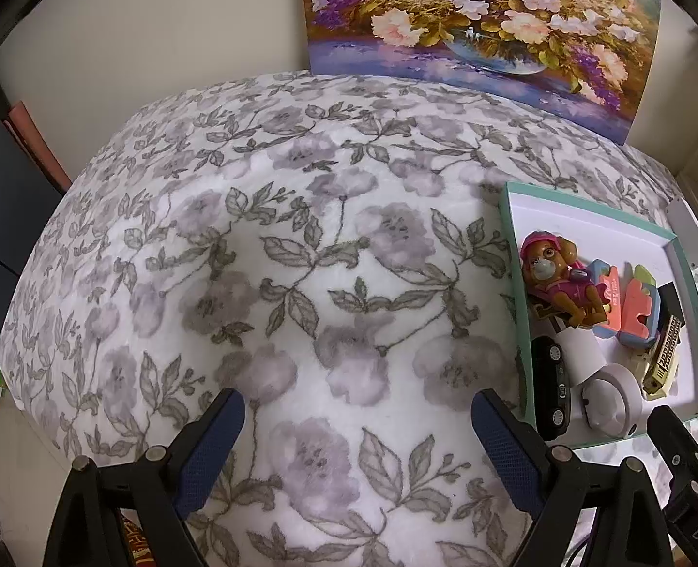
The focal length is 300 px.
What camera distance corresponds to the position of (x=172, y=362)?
21.6 cm

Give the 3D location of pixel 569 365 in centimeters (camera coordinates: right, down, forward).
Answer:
(15.7, 5.5, 16.2)

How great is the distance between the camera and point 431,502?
0.503 ft

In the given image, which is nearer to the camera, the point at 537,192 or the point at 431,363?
the point at 431,363

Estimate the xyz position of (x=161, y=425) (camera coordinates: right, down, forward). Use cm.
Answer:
(-15.7, 11.3, 19.0)

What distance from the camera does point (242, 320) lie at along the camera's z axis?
0.229 m

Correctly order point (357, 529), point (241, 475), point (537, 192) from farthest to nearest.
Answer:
1. point (537, 192)
2. point (241, 475)
3. point (357, 529)

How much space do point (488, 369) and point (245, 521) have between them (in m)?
0.212

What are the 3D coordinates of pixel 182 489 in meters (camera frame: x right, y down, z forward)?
(-0.046, 0.054, 0.056)

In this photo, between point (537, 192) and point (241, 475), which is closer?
point (241, 475)

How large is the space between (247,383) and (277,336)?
1.67 inches

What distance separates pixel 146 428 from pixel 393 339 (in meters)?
0.223

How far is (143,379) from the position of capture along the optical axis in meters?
0.210

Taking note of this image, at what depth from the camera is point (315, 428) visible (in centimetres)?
18.5

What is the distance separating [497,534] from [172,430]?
26.3 cm

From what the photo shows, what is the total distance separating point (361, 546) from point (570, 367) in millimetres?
193

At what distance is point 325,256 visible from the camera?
25.0 cm

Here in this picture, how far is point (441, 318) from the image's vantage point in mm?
216

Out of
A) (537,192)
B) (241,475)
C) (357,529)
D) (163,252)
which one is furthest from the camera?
(163,252)

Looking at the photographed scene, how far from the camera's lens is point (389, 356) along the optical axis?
0.206m

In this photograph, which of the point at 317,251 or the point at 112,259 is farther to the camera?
the point at 112,259

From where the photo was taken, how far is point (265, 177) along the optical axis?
0.307m

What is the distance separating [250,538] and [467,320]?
23.4 centimetres
